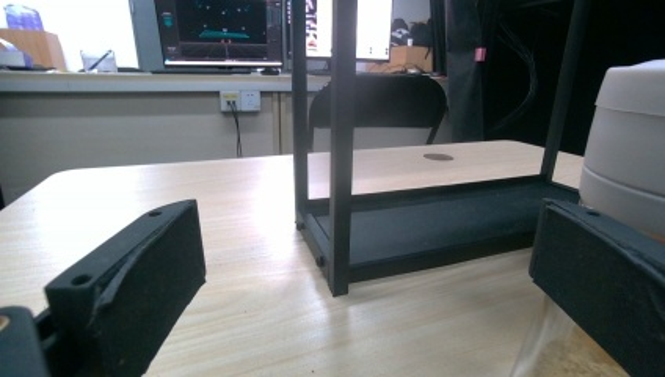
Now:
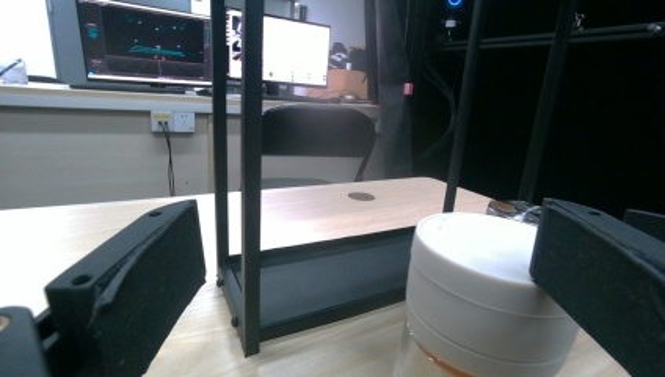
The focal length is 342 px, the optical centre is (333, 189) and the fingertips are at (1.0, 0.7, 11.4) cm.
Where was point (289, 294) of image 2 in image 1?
[376, 238]
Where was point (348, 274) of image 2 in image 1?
[439, 222]
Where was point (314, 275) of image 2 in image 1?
[401, 222]
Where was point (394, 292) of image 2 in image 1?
[495, 241]
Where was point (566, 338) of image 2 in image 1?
out of view
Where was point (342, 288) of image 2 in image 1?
[435, 234]
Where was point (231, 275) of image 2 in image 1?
[312, 219]
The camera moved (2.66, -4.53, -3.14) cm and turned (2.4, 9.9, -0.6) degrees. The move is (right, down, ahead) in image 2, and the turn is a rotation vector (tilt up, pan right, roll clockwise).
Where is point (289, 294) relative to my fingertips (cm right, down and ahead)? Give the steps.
In image 1: (376, 238)
Lens distortion: small
Without the rotation = (376, 238) rotated by (-2.4, -9.9, 0.6) degrees = (316, 253)
Parallax in y = 253 - 294 = -41 px
Pixels from centre = 253 - 189 = 64 px
Depth = (focal length · move down - pixels from centre · move ahead) / parallax = (342 · (-4.53) - 64 · (-3.14)) / (-41) = (-1549.26 - (-200.96)) / (-41) = -1348.3 / (-41) = 32.9 cm
Right of the camera = (x - centre x) · depth / focal length = (289 - 333) · 32.9 / 342 = -4.2 cm
Down from the camera = (y - centre y) · depth / focal length = (294 - 189) · 32.9 / 342 = 10.1 cm
From the fingertips = (right, down, depth) - fingertips = (-4.2, 10.1, 32.9) - (1.0, 0.7, 11.4) = (-5.2, 9.4, 21.5) cm
Between the fingers? no
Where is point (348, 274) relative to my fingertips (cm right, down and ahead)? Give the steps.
In image 1: (439, 222)
Lens distortion: small
Without the rotation = (439, 222) rotated by (-2.4, -9.9, 0.6) degrees = (377, 236)
Parallax in y = 236 - 274 = -38 px
Pixels from centre = 236 - 189 = 47 px
Depth = (focal length · move down - pixels from centre · move ahead) / parallax = (342 · (-4.53) - 47 · (-3.14)) / (-38) = (-1549.26 - (-147.58)) / (-38) = -1401.68 / (-38) = 36.9 cm
Right of the camera = (x - centre x) · depth / focal length = (348 - 333) · 36.9 / 342 = 1.6 cm
Down from the camera = (y - centre y) · depth / focal length = (274 - 189) · 36.9 / 342 = 9.2 cm
From the fingertips = (right, down, depth) - fingertips = (1.6, 9.2, 36.9) - (1.0, 0.7, 11.4) = (0.6, 8.5, 25.5) cm
Between the fingers? no
